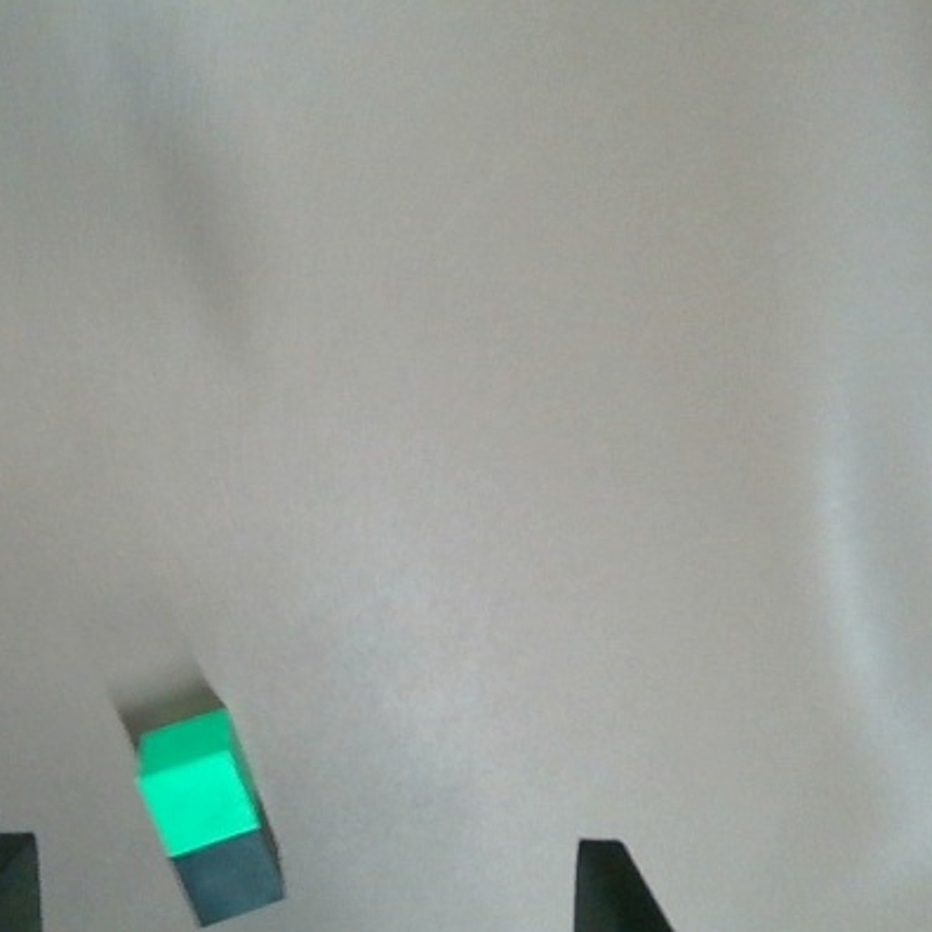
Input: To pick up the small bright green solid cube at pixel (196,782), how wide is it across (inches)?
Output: 1.5
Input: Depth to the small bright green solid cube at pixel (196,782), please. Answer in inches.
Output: 12.7
